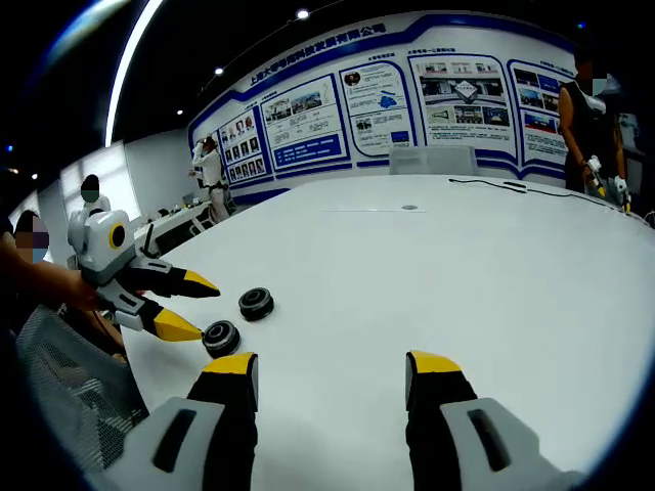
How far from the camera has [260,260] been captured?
0.388 m

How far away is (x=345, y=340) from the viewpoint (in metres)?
0.191

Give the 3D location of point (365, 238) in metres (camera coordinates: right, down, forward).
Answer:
(0.062, -0.027, 0.390)

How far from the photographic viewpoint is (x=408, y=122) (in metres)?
1.729

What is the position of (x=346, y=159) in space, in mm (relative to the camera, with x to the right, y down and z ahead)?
(164, -1055, 2251)

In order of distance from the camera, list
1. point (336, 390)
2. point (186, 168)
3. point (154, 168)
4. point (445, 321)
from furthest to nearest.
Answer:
point (186, 168), point (154, 168), point (445, 321), point (336, 390)

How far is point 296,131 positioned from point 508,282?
270.8cm

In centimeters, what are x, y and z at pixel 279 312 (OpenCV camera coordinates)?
(-6.1, 7.0, 24.4)

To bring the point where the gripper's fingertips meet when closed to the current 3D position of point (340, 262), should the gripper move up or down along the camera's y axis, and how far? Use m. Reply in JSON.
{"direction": "up", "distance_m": 0.049}

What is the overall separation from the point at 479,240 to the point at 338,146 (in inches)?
88.85

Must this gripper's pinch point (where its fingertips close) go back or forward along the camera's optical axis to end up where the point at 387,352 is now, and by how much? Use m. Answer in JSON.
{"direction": "forward", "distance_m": 0.043}

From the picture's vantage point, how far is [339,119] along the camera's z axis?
203.1 cm

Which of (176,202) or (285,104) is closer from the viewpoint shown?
(285,104)

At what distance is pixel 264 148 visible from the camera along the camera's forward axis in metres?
2.677

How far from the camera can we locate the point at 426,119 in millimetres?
1629

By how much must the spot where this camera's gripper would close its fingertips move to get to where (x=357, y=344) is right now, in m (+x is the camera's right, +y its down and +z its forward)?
(0.019, 0.020, 0.058)

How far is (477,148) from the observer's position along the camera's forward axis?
1.521m

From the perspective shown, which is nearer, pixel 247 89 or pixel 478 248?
pixel 478 248

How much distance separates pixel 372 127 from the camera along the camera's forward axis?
6.325 feet

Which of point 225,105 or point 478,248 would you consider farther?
point 225,105

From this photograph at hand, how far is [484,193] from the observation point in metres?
0.552

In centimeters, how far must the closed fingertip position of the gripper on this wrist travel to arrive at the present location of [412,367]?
5.5

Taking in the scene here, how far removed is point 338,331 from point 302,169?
8.748ft

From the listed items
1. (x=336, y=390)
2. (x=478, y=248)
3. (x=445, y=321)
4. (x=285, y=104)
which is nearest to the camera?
(x=336, y=390)

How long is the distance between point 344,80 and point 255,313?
96.42 inches

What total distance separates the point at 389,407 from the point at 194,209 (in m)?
2.146

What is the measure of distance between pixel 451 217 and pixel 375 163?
6.375ft
